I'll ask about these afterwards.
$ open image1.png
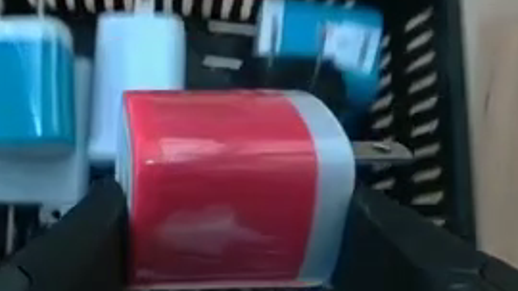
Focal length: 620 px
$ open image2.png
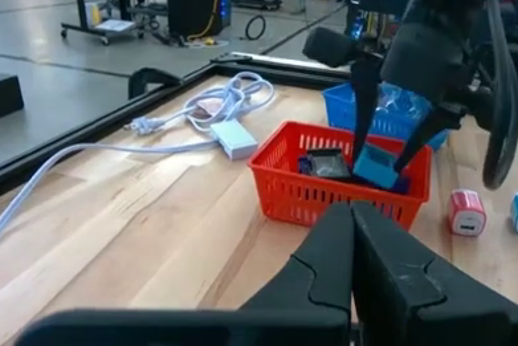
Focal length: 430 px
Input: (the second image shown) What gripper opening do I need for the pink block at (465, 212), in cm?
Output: 3.2
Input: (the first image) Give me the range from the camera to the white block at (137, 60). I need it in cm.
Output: 18.3
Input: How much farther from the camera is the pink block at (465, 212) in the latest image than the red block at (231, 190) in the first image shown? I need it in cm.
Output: 29.0
